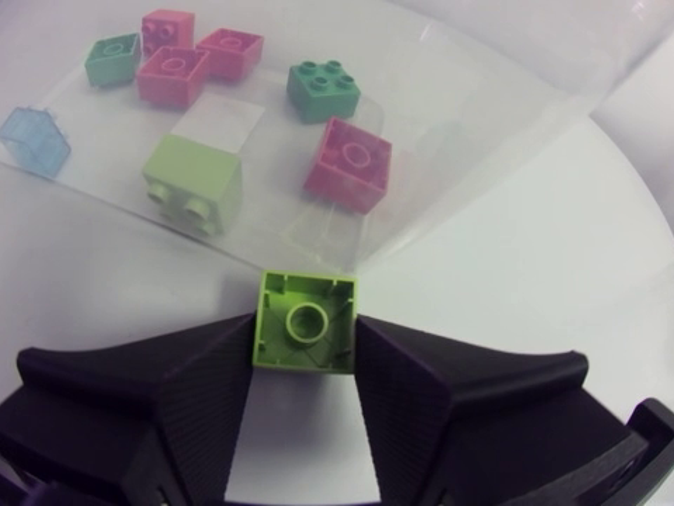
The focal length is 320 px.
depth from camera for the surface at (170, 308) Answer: about 10.8 centimeters
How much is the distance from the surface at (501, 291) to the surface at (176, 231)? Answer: about 16.1 centimeters
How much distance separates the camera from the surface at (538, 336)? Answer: about 15.0 centimeters
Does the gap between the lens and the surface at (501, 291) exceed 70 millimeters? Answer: yes
